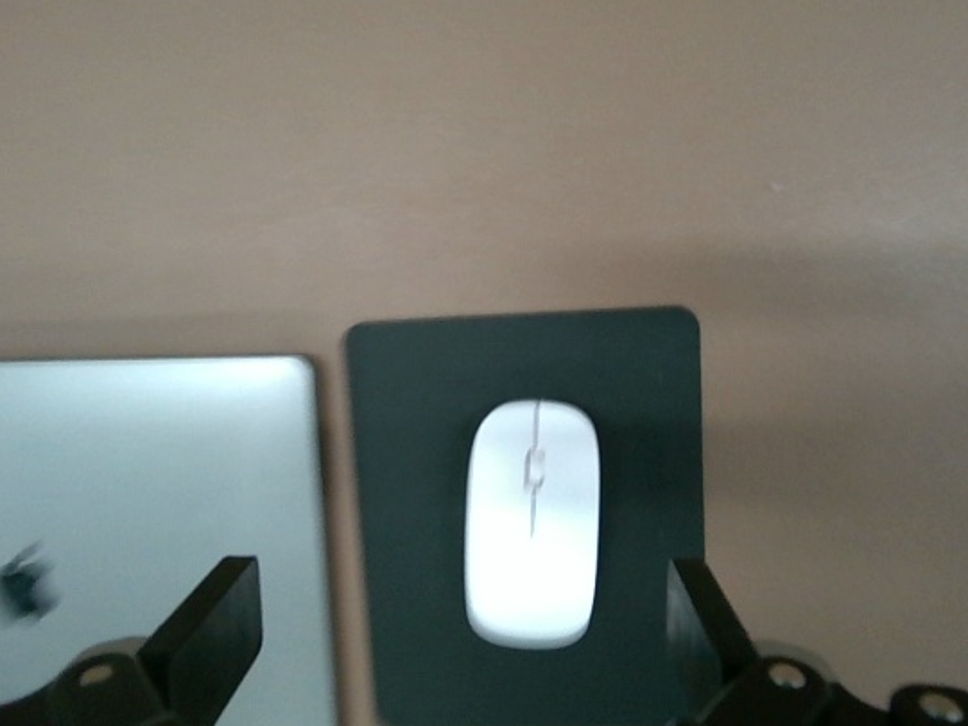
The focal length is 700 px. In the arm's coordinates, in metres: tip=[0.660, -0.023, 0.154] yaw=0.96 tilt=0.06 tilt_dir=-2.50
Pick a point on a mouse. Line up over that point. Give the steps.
Mouse: pixel (535, 472)
Where the gripper would land: (504, 448)
Error right in the image ≈ 0.013 m
Error up in the image ≈ -0.010 m
Image right, in the arm's axes = (cos(yaw), sin(yaw)) = (cos(0.96), sin(0.96)) = (0.574, 0.819)
Image up, in the arm's axes = (-sin(yaw), cos(yaw)) = (-0.819, 0.574)
Move = error right * image right + error up * image up = 0.013 * (0.574, 0.819) + (-0.010) * (-0.819, 0.574) = (0.016, 0.005) m
Target = tip + move = (0.660, -0.023) + (0.016, 0.005) = (0.676, -0.018) m
Distance to move = sqrt(0.016^2 + 0.005^2) = 0.017 m
Lined up already (within 0.02 m)? 0.017 < 0.02, so yes
